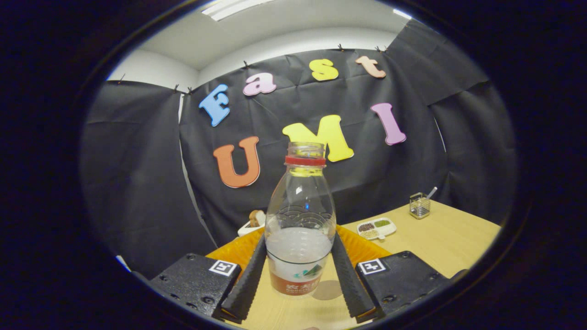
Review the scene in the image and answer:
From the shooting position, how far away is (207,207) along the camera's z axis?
2.803 ft

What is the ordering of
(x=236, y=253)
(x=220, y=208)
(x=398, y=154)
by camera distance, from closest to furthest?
1. (x=236, y=253)
2. (x=398, y=154)
3. (x=220, y=208)

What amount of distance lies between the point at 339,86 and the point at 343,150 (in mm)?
488

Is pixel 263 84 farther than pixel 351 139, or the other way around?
pixel 263 84

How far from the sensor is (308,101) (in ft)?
2.673

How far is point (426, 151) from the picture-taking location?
0.708m

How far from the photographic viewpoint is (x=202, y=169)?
84.4 centimetres

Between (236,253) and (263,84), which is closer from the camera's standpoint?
(236,253)

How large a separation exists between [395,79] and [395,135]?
1.875 ft

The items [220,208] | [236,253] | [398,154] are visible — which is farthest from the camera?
[220,208]

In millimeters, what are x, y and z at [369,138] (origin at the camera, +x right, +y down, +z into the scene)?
(402, -208, 755)

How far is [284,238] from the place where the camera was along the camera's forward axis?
0.314 feet

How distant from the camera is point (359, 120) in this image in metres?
0.771

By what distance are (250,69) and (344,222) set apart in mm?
1373

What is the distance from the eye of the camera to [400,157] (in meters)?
0.735

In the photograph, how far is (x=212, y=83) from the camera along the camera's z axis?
90.3cm

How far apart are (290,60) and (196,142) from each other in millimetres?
975

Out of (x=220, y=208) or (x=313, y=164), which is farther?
(x=220, y=208)

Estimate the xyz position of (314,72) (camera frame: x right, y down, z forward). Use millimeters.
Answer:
(115, -767, 812)

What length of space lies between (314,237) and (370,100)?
3.205 feet

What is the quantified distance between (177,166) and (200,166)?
18.5cm

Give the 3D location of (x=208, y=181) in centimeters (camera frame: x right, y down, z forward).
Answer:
(-56.9, 8.1, 84.2)

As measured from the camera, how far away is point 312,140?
0.797 m
